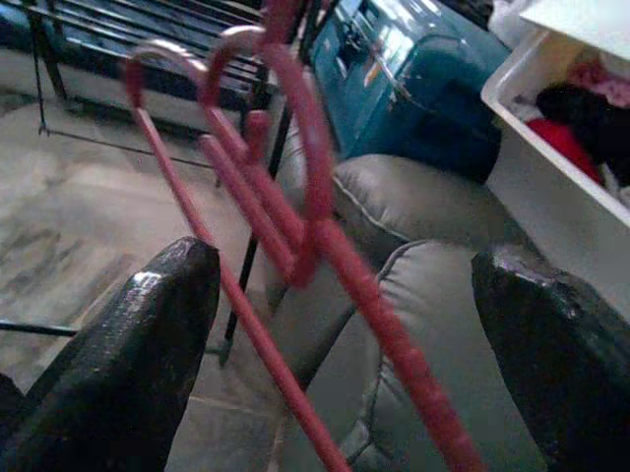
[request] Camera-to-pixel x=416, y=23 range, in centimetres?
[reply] 61.8 cm
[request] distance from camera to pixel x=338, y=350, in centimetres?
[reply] 52.2 cm
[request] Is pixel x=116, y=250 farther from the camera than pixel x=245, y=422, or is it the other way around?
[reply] Pixel x=116, y=250
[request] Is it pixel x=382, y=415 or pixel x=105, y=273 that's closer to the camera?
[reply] Pixel x=382, y=415
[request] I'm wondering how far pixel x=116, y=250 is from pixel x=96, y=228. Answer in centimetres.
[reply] 8.3 cm
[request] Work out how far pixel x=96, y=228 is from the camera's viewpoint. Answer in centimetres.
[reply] 97.7 cm
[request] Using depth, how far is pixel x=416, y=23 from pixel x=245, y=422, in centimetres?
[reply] 77.7 cm
